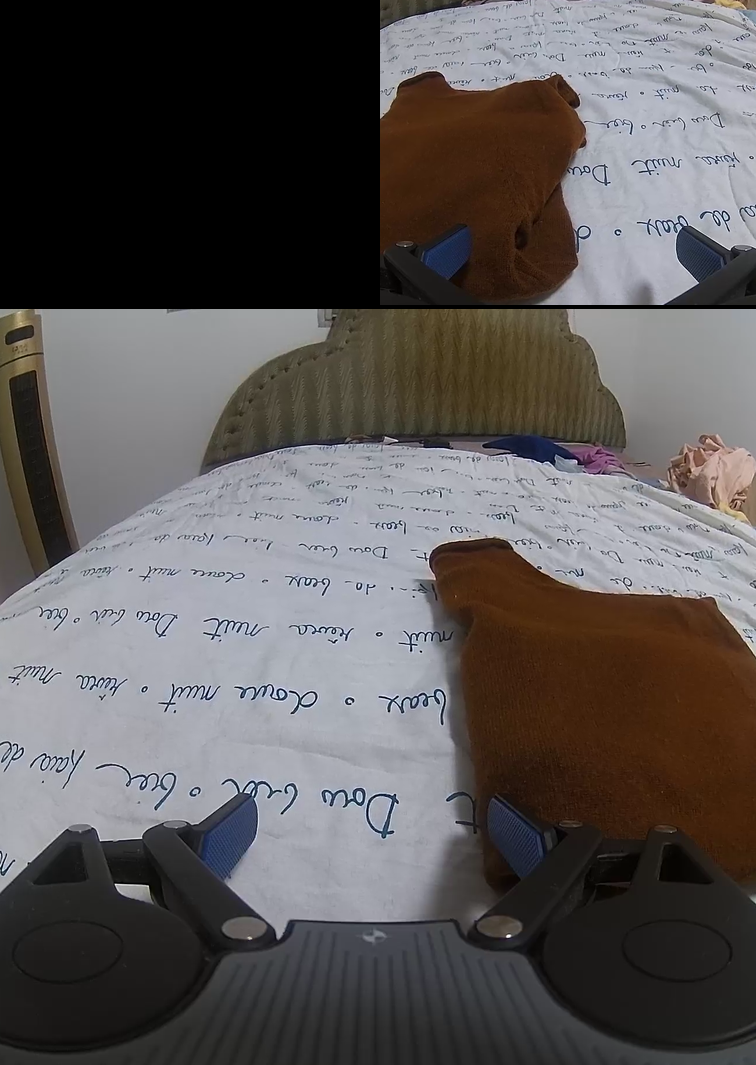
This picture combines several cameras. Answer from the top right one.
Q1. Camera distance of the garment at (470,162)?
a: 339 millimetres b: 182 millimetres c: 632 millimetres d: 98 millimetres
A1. b

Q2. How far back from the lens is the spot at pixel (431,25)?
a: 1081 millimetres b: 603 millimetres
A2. b

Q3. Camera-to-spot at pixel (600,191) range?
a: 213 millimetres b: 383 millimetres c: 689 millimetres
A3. a

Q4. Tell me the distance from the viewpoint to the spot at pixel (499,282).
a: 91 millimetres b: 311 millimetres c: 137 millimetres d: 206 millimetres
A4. c

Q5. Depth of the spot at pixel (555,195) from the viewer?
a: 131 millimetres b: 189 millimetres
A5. b

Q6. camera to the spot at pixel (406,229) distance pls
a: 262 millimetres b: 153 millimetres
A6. b

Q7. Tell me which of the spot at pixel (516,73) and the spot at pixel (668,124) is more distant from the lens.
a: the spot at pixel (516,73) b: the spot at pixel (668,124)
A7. a

